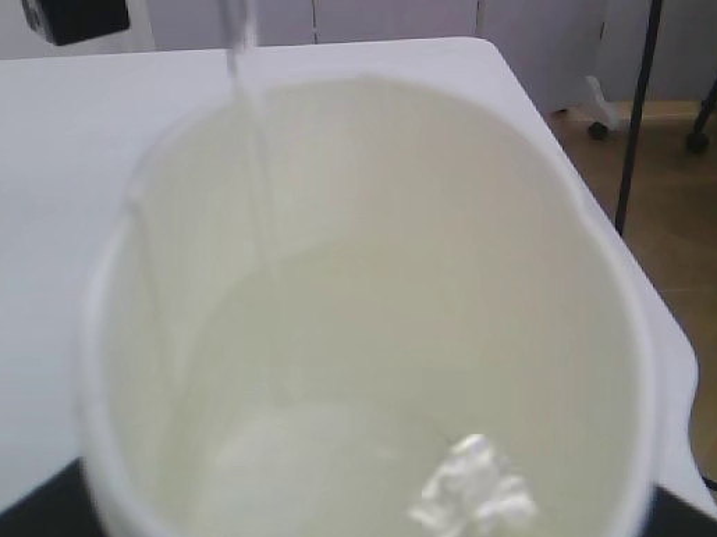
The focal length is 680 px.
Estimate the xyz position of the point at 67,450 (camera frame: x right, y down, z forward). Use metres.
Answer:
(-0.103, 0.064, 0.244)

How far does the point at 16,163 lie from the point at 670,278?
4.281ft

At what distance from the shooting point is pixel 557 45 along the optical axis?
5.650ft

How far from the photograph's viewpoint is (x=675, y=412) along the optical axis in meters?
0.25

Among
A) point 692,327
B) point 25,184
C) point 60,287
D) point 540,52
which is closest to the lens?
point 60,287

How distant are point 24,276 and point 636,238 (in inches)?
55.98

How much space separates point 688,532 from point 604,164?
1.81 m

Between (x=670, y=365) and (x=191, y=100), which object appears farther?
(x=191, y=100)

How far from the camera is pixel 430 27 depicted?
1.56m

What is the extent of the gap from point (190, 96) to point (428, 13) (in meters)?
1.18

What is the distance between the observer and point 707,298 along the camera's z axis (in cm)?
136.4

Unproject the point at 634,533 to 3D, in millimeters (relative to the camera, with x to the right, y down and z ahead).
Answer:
(27, 26, 71)

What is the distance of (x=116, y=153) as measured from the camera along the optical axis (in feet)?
1.39

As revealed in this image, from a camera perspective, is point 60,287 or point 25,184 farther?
point 25,184

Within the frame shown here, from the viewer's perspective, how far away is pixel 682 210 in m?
1.60

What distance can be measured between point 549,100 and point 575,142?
0.442ft

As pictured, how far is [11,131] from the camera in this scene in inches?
17.88

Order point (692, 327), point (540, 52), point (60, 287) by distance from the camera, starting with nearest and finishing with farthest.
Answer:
1. point (60, 287)
2. point (692, 327)
3. point (540, 52)

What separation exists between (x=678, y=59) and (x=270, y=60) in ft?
5.38

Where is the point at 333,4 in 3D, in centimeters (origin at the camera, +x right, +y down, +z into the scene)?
(-5.7, -59.6, 152.3)

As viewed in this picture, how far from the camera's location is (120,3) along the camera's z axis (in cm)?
11.3

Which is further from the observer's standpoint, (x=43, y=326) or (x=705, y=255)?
(x=705, y=255)

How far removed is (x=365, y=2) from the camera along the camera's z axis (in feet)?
4.98
